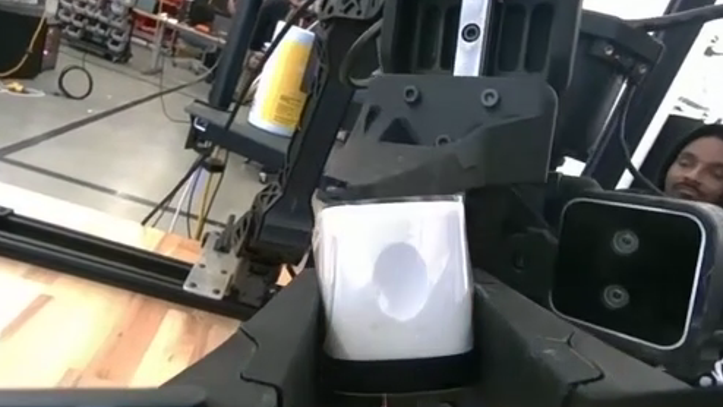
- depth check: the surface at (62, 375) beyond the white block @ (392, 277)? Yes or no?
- yes
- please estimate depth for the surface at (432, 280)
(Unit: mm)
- 88 mm
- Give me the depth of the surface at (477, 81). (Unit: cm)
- 14.5 cm
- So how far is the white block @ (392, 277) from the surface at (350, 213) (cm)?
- 1.4 cm
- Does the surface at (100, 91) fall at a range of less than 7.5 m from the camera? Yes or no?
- yes
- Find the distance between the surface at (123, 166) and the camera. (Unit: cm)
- 294.8 cm
